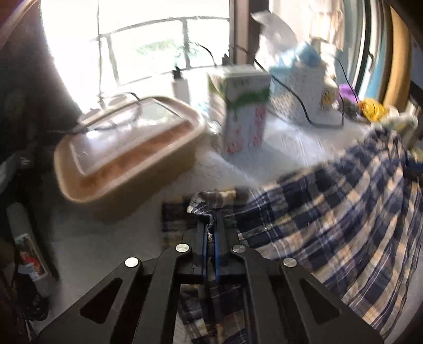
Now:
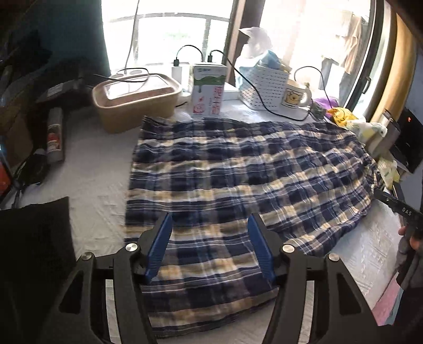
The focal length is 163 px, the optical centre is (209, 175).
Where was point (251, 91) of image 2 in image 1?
[287, 100]
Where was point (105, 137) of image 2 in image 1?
[103, 231]
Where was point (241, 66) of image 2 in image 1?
[272, 66]
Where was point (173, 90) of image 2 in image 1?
[192, 127]
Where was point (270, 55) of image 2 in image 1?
[310, 50]
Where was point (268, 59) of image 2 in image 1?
[309, 55]
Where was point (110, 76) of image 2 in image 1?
[79, 117]
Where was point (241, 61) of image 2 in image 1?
[266, 59]
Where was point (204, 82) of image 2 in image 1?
[240, 103]
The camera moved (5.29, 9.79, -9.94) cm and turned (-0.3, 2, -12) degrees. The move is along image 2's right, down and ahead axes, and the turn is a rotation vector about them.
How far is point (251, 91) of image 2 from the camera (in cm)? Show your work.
In image 1: (287, 100)
Lens distortion: too large to triangulate
Depth ≈ 33.9 cm
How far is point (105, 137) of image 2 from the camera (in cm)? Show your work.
In image 1: (103, 231)
Lens distortion: too large to triangulate
Depth ≈ 23.4 cm
